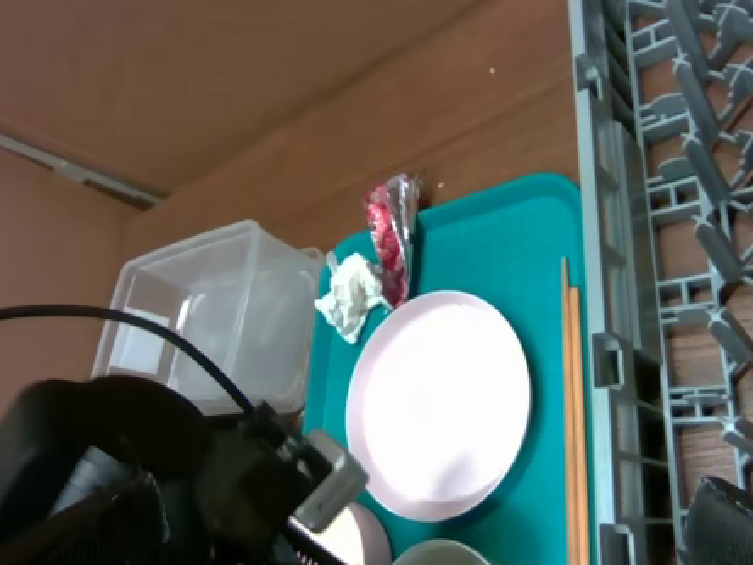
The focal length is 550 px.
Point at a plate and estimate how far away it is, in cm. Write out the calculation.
Location: (440, 375)
Opposite edges: (438, 292), (438, 520)
Apparent size = 520 - 292 = 228 px
True size ≈ 18.5 cm
Distance = focal length × true size / apparent size = 550 × 18.5 / 228 = 44.6 cm
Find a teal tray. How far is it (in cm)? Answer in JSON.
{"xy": [497, 238], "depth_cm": 47.8}
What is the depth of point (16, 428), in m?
0.192
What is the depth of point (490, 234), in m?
0.485
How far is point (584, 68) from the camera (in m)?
0.361
